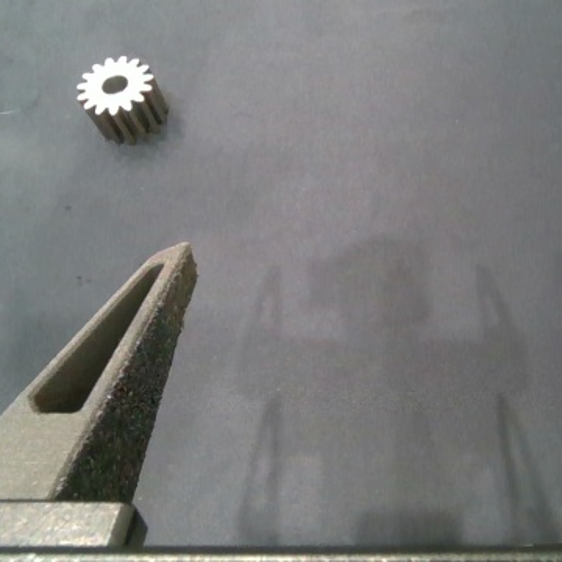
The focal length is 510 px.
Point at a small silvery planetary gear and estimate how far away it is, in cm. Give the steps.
Position in the image: (122, 100)
Edge pixels: (103, 62), (140, 138)
Apparent size = √((140 − 103)² + (138 − 62)²) = 85 px
Real size ≈ 4.5 cm
Depth = focal length × real size / apparent size = 510 × 4.5 / 85 = 27.0 cm
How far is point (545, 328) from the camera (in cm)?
23.4
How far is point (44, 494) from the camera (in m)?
0.07
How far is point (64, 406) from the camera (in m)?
0.08
